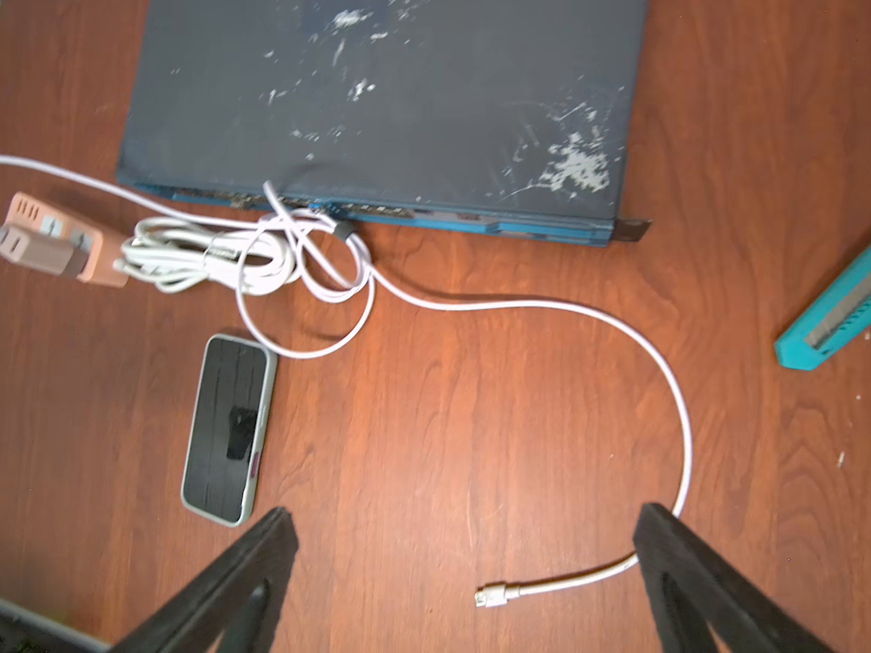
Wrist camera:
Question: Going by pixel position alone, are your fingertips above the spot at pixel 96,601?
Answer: yes

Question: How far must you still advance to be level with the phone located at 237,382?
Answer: 205 mm

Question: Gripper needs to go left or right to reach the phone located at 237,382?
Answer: left

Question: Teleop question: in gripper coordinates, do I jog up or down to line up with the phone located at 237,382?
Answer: down

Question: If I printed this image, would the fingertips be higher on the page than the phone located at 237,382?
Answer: no

